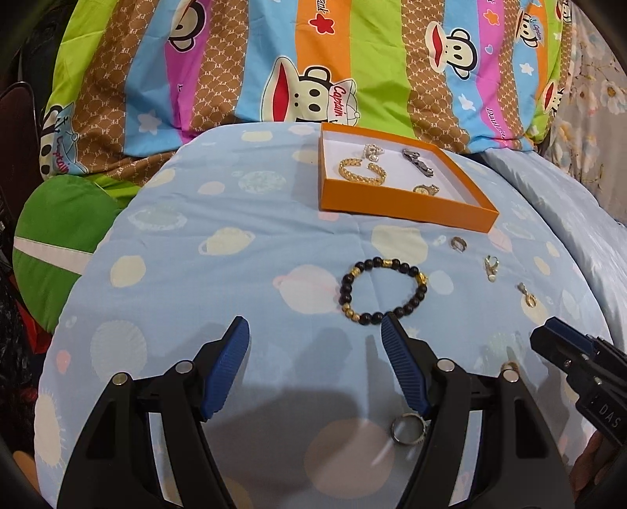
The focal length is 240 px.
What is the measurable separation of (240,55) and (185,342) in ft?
1.883

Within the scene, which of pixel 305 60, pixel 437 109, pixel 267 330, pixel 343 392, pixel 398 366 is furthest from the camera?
pixel 437 109

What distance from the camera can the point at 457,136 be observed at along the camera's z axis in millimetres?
447

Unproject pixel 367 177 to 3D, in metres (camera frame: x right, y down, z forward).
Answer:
(0.067, -0.096, 0.285)

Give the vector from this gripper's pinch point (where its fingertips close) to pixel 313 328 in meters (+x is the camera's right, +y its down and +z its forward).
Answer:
(0.000, 0.010, 0.011)

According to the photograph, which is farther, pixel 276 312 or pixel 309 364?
pixel 276 312

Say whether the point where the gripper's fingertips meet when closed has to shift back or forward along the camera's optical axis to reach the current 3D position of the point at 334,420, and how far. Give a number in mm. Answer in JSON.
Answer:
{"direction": "back", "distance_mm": 26}

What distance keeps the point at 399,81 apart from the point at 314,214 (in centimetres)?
47.3

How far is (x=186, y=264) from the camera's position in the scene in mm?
164

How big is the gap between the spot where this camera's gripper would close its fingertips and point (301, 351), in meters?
0.022

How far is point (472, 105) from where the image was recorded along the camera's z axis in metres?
0.482

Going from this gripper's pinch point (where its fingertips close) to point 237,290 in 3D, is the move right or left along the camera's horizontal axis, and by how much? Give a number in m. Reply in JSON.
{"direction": "left", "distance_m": 0.051}

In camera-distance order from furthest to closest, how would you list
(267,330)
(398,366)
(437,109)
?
(437,109) → (267,330) → (398,366)

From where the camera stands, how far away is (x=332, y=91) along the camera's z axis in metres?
0.447

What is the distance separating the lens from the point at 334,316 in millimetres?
149

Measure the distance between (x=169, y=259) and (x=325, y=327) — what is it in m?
0.128

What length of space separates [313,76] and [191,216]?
1.366 ft

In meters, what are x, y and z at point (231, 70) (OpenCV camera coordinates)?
(-0.187, -0.420, 0.410)

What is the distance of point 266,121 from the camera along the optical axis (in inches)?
17.19

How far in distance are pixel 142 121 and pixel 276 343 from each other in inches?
21.36

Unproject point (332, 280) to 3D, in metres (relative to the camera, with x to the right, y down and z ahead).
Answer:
(0.013, 0.018, 0.169)

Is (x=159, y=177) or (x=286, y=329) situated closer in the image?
(x=286, y=329)

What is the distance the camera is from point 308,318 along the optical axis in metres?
0.147

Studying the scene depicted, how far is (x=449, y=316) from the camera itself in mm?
155

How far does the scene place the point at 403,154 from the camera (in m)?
0.366

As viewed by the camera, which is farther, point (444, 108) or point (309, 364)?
point (444, 108)

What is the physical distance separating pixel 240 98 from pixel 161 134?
197mm
